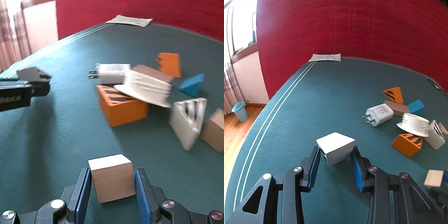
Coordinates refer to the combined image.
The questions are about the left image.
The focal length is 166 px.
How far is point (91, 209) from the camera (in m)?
0.119
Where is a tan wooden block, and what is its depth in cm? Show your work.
Position in the image: (113, 178)
Opposite edges: (93, 182), (133, 173)
Span in pixels = √((133 − 93)² + (182 − 173)²) = 41 px
Actual span ≈ 3.0 cm
Distance = focal length × actual span / span in pixels = 166 × 3.0 / 41 = 12.1 cm
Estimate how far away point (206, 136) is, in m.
0.152
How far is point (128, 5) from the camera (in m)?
0.528
